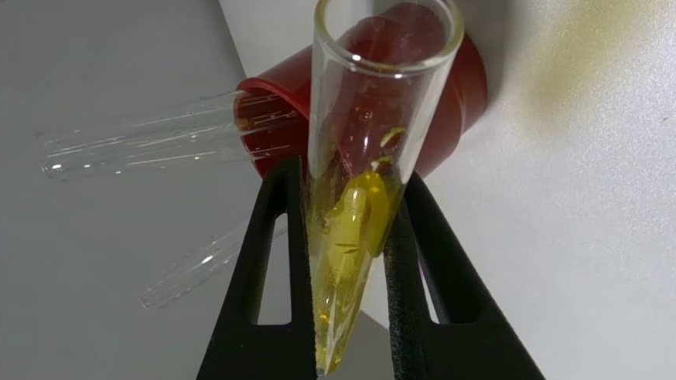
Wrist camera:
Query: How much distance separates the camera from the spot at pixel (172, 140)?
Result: 393 mm
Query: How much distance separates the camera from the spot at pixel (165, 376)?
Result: 469 mm
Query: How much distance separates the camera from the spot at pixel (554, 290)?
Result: 284 mm
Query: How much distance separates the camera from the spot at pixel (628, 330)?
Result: 260 mm
